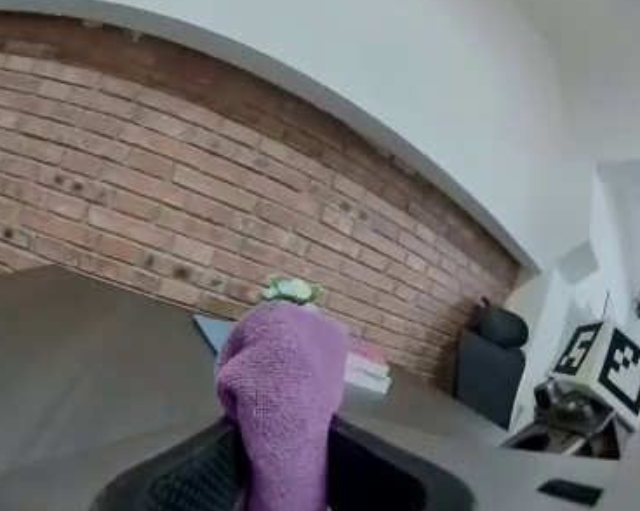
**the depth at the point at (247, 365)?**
0.082 metres

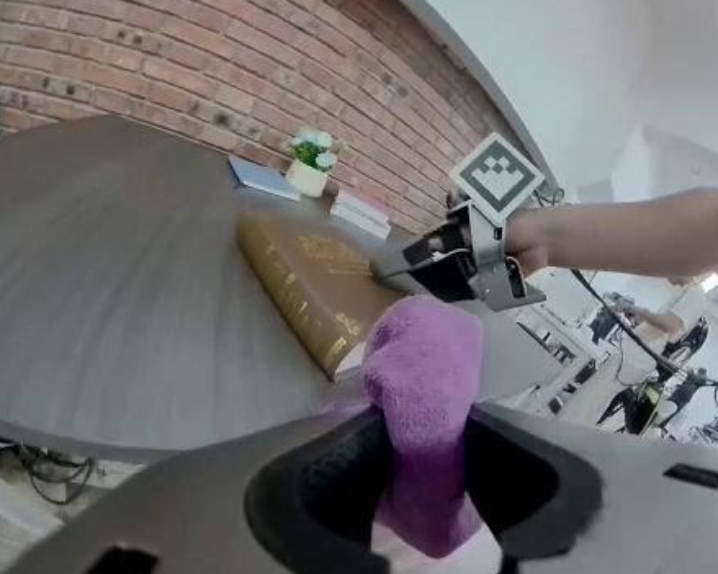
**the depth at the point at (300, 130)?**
0.705 metres

